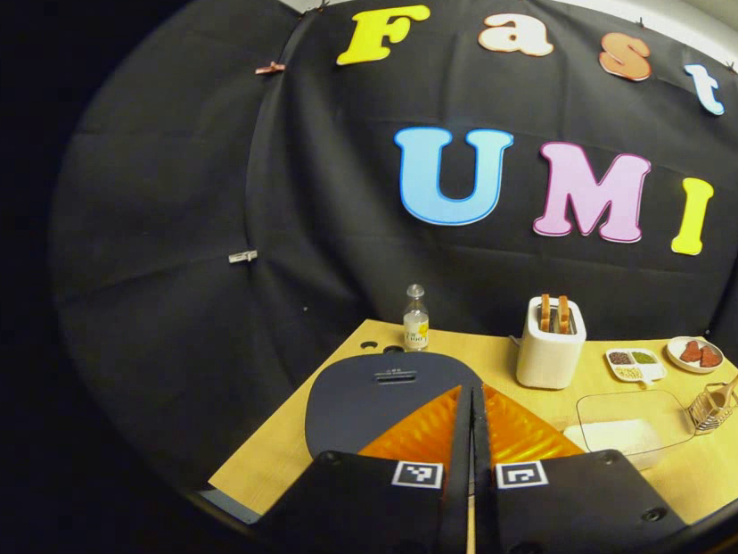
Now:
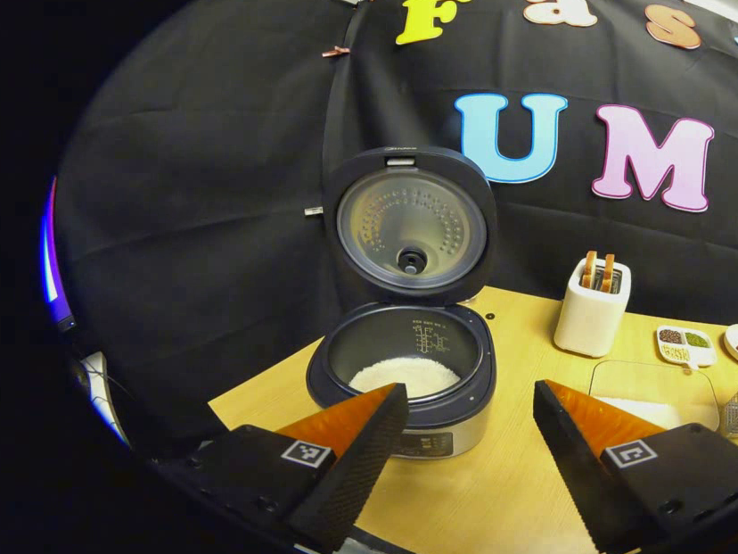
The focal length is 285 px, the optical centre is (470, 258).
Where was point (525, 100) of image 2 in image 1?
[470, 136]
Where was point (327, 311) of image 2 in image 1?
[267, 365]
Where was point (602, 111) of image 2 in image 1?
[546, 148]
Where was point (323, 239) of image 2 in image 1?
[251, 289]
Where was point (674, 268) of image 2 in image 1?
[610, 295]
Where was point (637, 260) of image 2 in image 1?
[577, 291]
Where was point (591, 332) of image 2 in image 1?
[554, 370]
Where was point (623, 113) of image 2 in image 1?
[567, 151]
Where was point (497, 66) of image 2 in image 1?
[444, 97]
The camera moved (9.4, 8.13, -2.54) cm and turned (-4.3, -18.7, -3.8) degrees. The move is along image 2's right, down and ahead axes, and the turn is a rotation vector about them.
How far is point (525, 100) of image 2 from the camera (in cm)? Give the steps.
Same point in image 1: (470, 136)
Lens distortion: too large to triangulate
Depth by eye ≈ 68.6 cm
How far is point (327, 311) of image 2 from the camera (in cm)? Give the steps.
Same point in image 1: (267, 365)
Lens distortion: too large to triangulate
Depth by eye ≈ 104.7 cm
